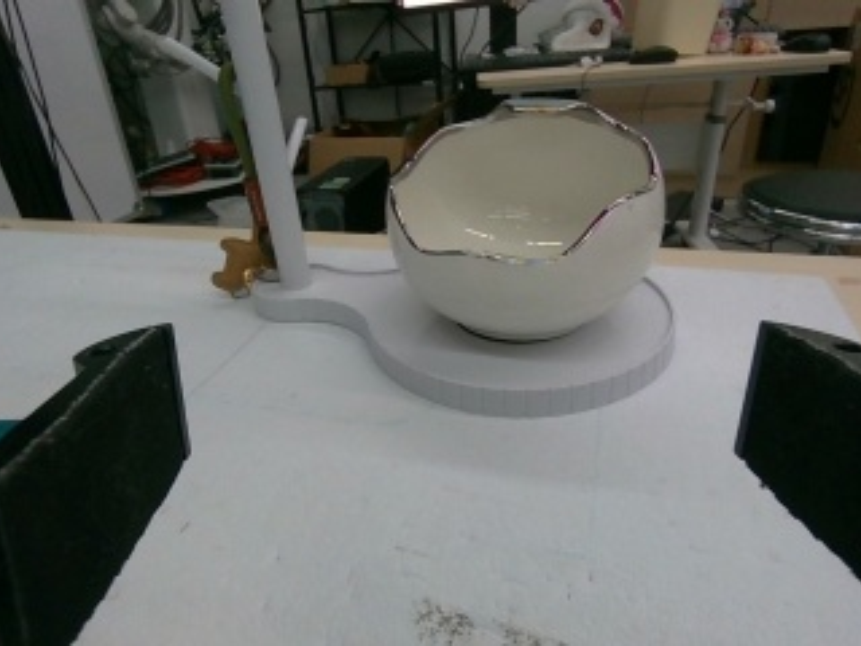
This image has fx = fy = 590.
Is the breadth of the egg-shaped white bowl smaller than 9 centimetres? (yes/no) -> no
